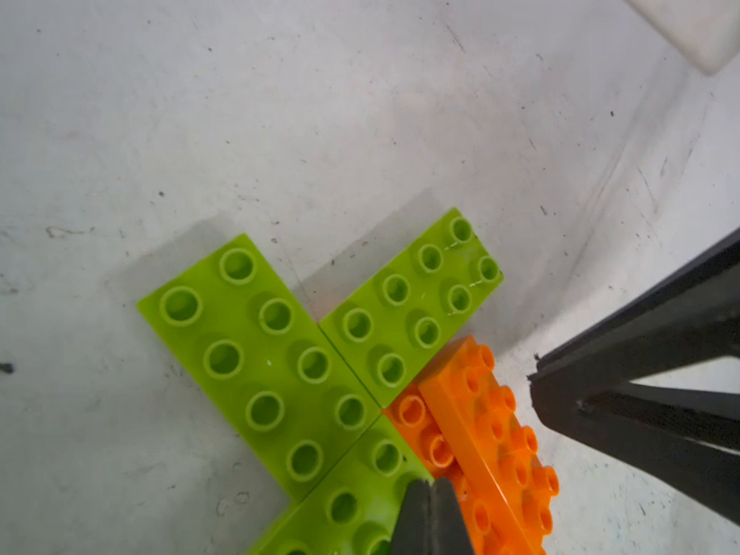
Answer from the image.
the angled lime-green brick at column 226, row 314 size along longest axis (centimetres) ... 6
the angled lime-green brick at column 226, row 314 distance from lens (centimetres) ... 10
